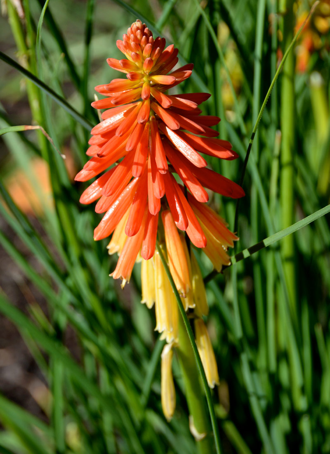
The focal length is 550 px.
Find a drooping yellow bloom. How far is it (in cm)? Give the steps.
Location: (165, 303)
Edges: (156, 251), (170, 341)
Apparent size = sqrt((170 - 156)**2 + (341 - 251)**2) = 91 px
Real size ~ 3.6 cm
Distance from the camera = focal length * real size / apparent size = 550 * 3.6 / 91 = 21.8 cm
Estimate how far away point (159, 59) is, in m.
0.198
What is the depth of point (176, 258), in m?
0.208
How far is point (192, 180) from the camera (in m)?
0.199
